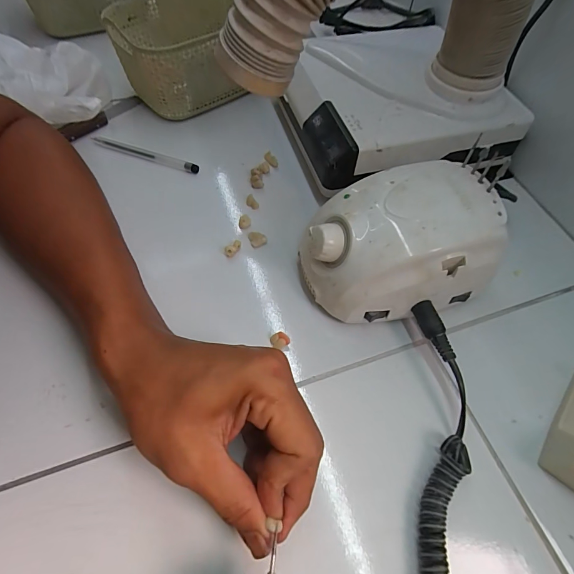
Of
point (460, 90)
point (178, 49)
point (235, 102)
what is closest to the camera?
point (460, 90)

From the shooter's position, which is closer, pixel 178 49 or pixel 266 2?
pixel 266 2

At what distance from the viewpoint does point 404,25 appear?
1.333ft

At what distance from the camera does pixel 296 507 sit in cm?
19.6

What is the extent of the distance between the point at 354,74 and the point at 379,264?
0.754ft

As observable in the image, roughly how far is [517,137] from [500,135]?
0.024 metres

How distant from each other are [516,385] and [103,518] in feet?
0.989

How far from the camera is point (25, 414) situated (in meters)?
0.246

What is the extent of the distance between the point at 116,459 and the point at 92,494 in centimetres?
2.2

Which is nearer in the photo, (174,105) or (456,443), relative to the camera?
(456,443)

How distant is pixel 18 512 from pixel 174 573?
0.345ft

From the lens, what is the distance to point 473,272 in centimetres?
25.4

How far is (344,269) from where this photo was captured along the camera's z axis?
0.829 feet

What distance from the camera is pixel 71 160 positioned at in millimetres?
281

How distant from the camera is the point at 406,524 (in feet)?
0.716

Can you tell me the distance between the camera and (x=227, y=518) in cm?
18.4

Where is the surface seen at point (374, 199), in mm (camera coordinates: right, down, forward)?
(64, -64, 256)

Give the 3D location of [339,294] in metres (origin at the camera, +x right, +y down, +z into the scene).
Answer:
(0.040, 0.005, 0.261)

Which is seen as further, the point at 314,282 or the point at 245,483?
the point at 314,282

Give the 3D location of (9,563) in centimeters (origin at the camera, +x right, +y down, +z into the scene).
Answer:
(-16.1, 16.1, 20.3)

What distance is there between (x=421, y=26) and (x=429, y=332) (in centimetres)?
37.4

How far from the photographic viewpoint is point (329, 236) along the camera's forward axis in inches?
9.83

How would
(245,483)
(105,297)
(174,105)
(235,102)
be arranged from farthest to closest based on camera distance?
(235,102) → (174,105) → (105,297) → (245,483)
